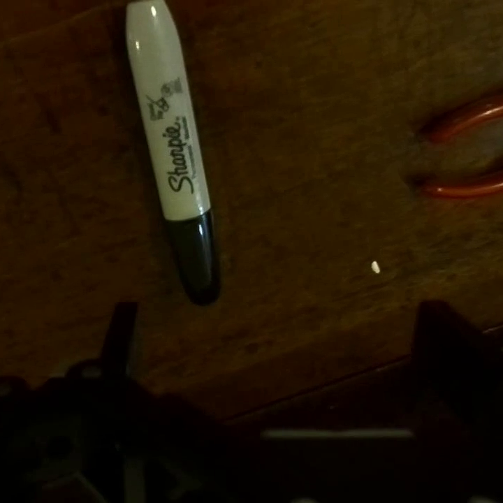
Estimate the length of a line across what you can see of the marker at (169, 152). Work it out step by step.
Physical size ≈ 2.1 cm
Edges: (150, 156), (200, 146)
Size in pixels = √((200 - 150)² + (156 - 146)²) = 51 px
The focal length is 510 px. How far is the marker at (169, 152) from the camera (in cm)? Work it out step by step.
Depth = focal length · physical size / size in pixels = 510 · 2.1 / 51 = 21.0 cm
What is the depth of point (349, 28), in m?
0.203
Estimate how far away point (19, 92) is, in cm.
20.0
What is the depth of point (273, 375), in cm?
30.7
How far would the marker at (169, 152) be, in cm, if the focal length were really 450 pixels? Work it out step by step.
Depth = focal length · physical size / size in pixels = 450 · 2.1 / 51 = 18.5 cm
